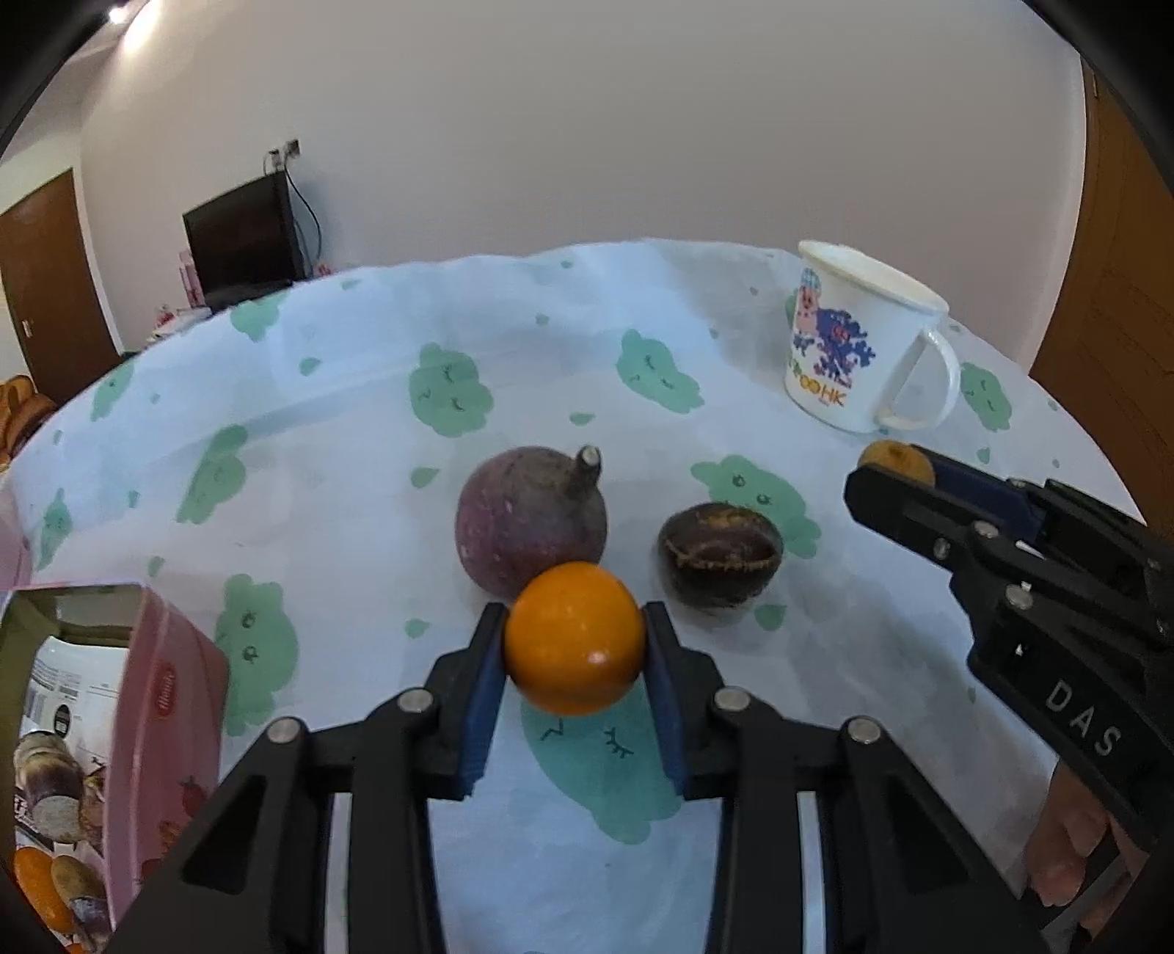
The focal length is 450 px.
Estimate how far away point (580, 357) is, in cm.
25.5
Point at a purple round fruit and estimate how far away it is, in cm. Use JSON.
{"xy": [531, 519], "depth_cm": 12.5}
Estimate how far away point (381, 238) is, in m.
1.174
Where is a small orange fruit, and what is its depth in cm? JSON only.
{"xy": [574, 649], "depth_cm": 9.5}
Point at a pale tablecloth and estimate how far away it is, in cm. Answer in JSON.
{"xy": [352, 514], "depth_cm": 17.6}
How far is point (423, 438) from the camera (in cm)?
21.2
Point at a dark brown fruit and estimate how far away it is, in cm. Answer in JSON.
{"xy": [720, 555], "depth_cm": 13.8}
